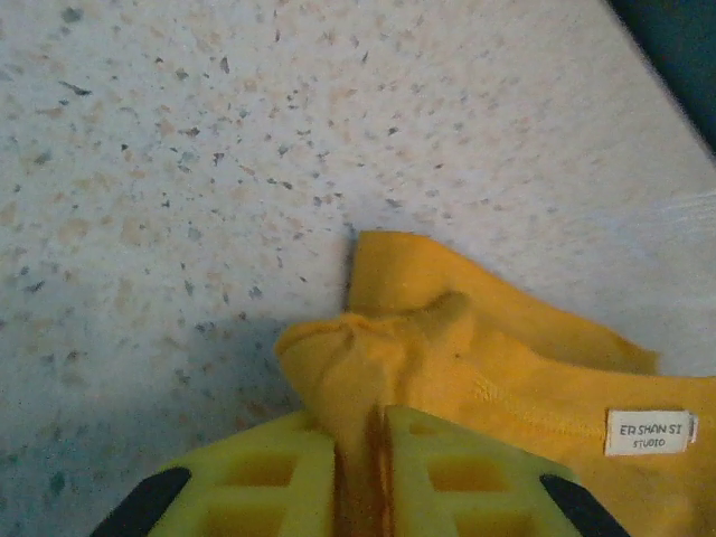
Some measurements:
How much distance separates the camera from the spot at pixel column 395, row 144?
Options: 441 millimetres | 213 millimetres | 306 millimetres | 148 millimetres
148 millimetres

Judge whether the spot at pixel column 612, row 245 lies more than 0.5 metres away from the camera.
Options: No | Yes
No

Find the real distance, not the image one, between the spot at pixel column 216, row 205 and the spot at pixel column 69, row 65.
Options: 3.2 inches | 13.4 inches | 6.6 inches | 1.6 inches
1.6 inches

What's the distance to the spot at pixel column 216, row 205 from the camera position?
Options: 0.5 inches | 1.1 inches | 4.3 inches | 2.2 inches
4.3 inches

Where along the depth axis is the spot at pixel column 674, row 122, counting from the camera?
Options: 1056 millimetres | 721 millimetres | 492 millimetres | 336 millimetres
336 millimetres

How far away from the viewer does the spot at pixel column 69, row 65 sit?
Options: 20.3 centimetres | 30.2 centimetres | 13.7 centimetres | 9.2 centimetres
9.2 centimetres

